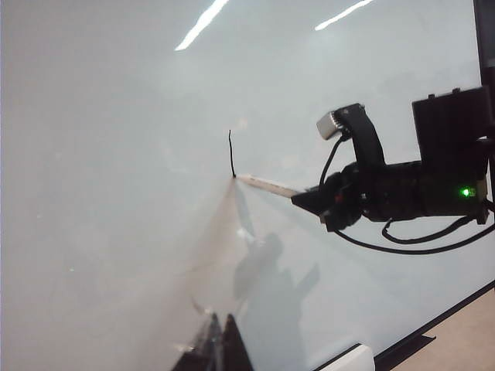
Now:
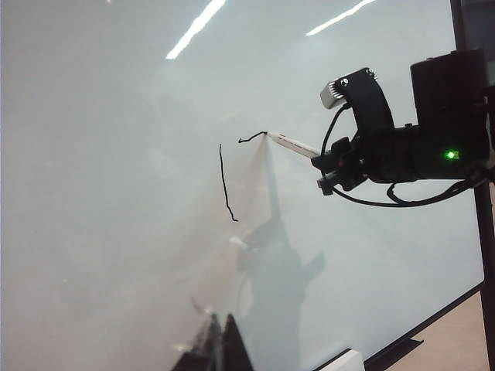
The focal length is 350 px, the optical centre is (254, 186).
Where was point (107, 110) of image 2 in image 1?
[117, 103]
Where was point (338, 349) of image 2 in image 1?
[349, 343]
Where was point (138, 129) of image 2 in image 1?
[147, 122]
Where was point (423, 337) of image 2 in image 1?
[435, 333]
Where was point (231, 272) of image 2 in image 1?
[240, 266]
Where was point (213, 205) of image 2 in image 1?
[222, 199]
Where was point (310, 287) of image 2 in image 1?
[319, 282]
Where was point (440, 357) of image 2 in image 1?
[450, 355]
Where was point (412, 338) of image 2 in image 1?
[424, 334]
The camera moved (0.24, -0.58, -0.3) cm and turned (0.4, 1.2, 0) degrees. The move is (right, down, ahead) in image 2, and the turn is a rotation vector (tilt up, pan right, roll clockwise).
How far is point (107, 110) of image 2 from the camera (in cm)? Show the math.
Match in image 1: (117, 103)
Lens distortion: small
Without the rotation = (117, 103) rotated by (-0.4, -1.2, 0) degrees = (109, 105)
Shift in y = 105 - 110 = -5 px, too small to triangulate
Estimated depth ≈ 44.3 cm
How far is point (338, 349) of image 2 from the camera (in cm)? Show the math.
Match in image 1: (349, 343)
Lens distortion: small
Without the rotation = (349, 343) rotated by (-0.4, -1.2, 0) degrees = (341, 345)
Shift in y = 345 - 349 = -4 px, too small to triangulate
Estimated depth ≈ 64.0 cm
